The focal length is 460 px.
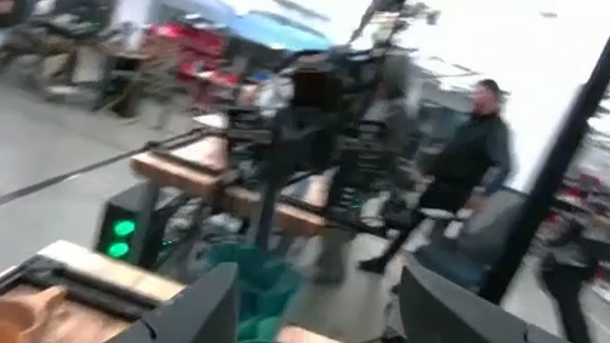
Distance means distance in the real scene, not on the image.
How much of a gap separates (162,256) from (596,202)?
4205 millimetres

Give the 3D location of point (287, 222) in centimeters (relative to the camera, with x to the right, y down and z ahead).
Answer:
(-6.7, 19.5, 175.9)

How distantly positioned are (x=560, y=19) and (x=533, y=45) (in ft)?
0.935

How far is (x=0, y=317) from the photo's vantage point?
57.3 cm

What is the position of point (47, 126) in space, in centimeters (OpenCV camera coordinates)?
(-262.5, -45.8, 463.7)

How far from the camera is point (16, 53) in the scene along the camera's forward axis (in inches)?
209.31

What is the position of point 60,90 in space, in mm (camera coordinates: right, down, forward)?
(-2958, -974, 5539)

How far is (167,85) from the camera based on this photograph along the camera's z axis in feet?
18.022

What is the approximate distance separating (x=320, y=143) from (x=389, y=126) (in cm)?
8.5

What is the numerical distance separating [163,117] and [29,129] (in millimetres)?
1596

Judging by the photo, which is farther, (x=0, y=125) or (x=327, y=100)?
(x=0, y=125)

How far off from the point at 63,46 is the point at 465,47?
14.508 feet

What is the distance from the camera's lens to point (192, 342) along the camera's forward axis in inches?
2.57

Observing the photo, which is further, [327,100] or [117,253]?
[117,253]

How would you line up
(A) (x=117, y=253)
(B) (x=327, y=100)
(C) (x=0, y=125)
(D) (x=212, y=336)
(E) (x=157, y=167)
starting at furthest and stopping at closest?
(C) (x=0, y=125) > (A) (x=117, y=253) > (E) (x=157, y=167) > (B) (x=327, y=100) > (D) (x=212, y=336)

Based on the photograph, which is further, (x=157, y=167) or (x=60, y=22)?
(x=60, y=22)

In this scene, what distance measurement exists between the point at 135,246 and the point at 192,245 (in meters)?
0.775

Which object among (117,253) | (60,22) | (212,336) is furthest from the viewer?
(60,22)

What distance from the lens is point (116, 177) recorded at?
12.860 feet

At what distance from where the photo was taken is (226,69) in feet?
17.685

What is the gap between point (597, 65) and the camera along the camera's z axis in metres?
0.649

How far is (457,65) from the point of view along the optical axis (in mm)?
4641

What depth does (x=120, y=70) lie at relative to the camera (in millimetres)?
5499
